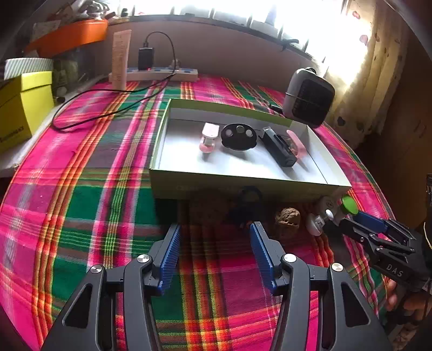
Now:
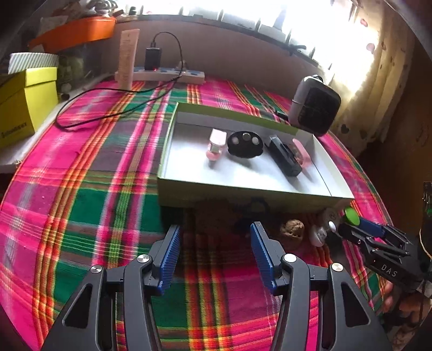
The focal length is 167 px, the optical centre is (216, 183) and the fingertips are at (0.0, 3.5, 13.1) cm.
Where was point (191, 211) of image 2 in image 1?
[185, 202]
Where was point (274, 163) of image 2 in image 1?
[268, 154]
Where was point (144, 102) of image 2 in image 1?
[138, 100]
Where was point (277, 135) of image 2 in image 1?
[271, 127]
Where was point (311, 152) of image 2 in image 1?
[306, 142]
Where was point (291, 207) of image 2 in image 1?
[286, 196]
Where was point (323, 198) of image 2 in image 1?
[319, 186]
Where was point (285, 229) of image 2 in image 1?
[280, 218]
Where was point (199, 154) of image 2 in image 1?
[193, 147]
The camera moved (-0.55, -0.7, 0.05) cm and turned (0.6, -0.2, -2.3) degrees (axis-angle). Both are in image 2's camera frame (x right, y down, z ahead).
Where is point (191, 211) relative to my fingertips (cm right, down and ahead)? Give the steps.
Match in image 1: (185, 202)
Lens distortion: small
With the camera's turn undone = (185, 202) rotated by (-0.6, 0.2, 2.3) degrees = (185, 203)
Parallax in y = 203 - 211 = -8 px, too small to triangulate
Estimated depth ≈ 14.7 cm
Right of the camera = (x - centre x) * depth / focal length = (191 - 216) * 14.7 / 167 = -2.2 cm
Down from the camera = (y - centre y) * depth / focal length = (211 - 183) * 14.7 / 167 = 2.5 cm
From the fingertips = (right, down, depth) - fingertips = (-2.2, 2.5, 14.7) - (0.0, 3.5, 13.1) = (-2.2, -1.0, 1.6) cm
Between the fingers? no
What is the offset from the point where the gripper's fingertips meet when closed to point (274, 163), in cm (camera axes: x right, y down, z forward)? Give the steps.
Match in image 1: (268, 154)
Lens distortion: small
With the camera's turn undone = (268, 154) rotated by (-0.6, 0.2, 2.3) degrees = (270, 158)
Parallax in y = 158 - 163 = -5 px, too small to triangulate
Estimated depth ≈ 22.4 cm
Right of the camera ≈ 8.2 cm
Down from the camera ≈ -2.9 cm
From the fingertips = (right, down, depth) - fingertips = (8.2, -2.9, 22.4) - (0.0, 3.5, 13.1) = (8.2, -6.4, 9.3) cm
Between the fingers? no
